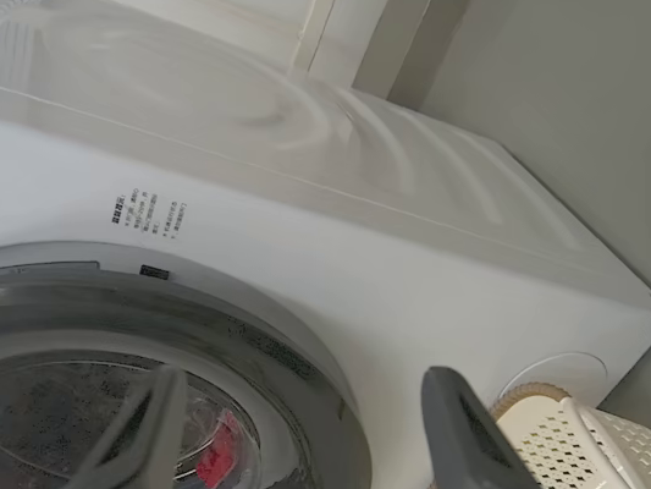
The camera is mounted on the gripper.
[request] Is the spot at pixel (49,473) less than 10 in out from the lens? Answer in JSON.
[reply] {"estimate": false}
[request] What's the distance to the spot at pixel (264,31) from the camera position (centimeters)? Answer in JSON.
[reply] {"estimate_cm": 142.6}
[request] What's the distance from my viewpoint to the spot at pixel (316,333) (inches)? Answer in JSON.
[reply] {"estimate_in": 19.3}
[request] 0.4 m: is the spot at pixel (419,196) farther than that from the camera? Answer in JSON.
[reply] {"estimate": true}
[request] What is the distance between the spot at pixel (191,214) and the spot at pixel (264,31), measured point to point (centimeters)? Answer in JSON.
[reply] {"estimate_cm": 110.0}
